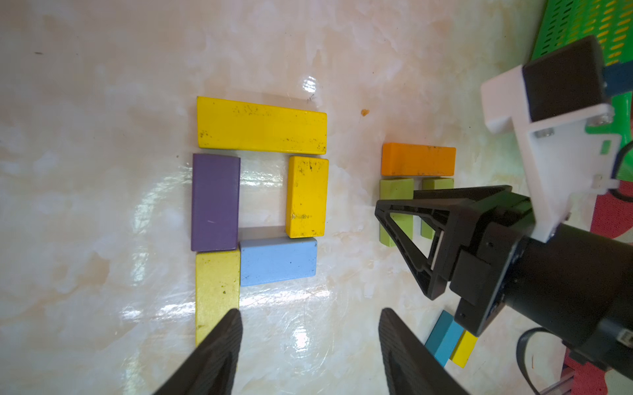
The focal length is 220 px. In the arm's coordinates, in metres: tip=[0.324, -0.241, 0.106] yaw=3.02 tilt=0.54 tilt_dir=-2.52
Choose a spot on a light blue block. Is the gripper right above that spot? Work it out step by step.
Light blue block: at (282, 258)
Where the gripper would land: (271, 254)
Gap right in the image ≈ 0.008 m
Gap up in the image ≈ -0.004 m
Image right, in the arm's axes = (cos(yaw), sin(yaw)) = (cos(3.02), sin(3.02)) = (-0.993, 0.121)
Image up, in the arm's axes = (-sin(yaw), cos(yaw)) = (-0.121, -0.993)
Move = gap right · image right + gap up · image up = 0.008 · (-0.993, 0.121) + (-0.004) · (-0.121, -0.993) = (-0.007, 0.005) m
Goal = tip + move = (0.324, -0.241) + (-0.007, 0.005) = (0.317, -0.236) m
Distance to move = √((-0.007)² + 0.005²) = 0.009 m
Lined up (within 0.02 m)? 0.009 < 0.02, so yes
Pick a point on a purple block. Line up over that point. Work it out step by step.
Purple block: at (216, 169)
Where the gripper would land: (271, 254)
Gap right in the image ≈ -0.035 m
Gap up in the image ≈ 0.059 m
Image right, in the arm's axes = (cos(yaw), sin(yaw)) = (cos(3.02), sin(3.02)) = (-0.993, 0.121)
Image up, in the arm's axes = (-sin(yaw), cos(yaw)) = (-0.121, -0.993)
Move = gap right · image right + gap up · image up = -0.035 · (-0.993, 0.121) + 0.059 · (-0.121, -0.993) = (0.028, -0.063) m
Goal = tip + move = (0.324, -0.241) + (0.028, -0.063) = (0.352, -0.304) m
Distance to move = √(0.028² + (-0.063)²) = 0.069 m
Lined up to begin with (within 0.02 m)? 0.069 ≥ 0.02, so no
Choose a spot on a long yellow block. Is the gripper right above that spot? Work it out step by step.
Long yellow block: at (236, 125)
Where the gripper would land: (271, 254)
Gap right in the image ≈ -0.022 m
Gap up in the image ≈ 0.086 m
Image right, in the arm's axes = (cos(yaw), sin(yaw)) = (cos(3.02), sin(3.02)) = (-0.993, 0.121)
Image up, in the arm's axes = (-sin(yaw), cos(yaw)) = (-0.121, -0.993)
Move = gap right · image right + gap up · image up = -0.022 · (-0.993, 0.121) + 0.086 · (-0.121, -0.993) = (0.011, -0.088) m
Goal = tip + move = (0.324, -0.241) + (0.011, -0.088) = (0.335, -0.329) m
Distance to move = √(0.011² + (-0.088)²) = 0.089 m
Lined up (within 0.02 m)? 0.089 ≥ 0.02, so no
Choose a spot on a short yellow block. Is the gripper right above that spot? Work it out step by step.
Short yellow block: at (306, 200)
Where the gripper would land: (271, 254)
Gap right in the image ≈ 0.028 m
Gap up in the image ≈ 0.036 m
Image right, in the arm's axes = (cos(yaw), sin(yaw)) = (cos(3.02), sin(3.02)) = (-0.993, 0.121)
Image up, in the arm's axes = (-sin(yaw), cos(yaw)) = (-0.121, -0.993)
Move = gap right · image right + gap up · image up = 0.028 · (-0.993, 0.121) + 0.036 · (-0.121, -0.993) = (-0.032, -0.032) m
Goal = tip + move = (0.324, -0.241) + (-0.032, -0.032) = (0.292, -0.273) m
Distance to move = √((-0.032)² + (-0.032)²) = 0.045 m
Lined up (within 0.02 m)? 0.045 ≥ 0.02, so no
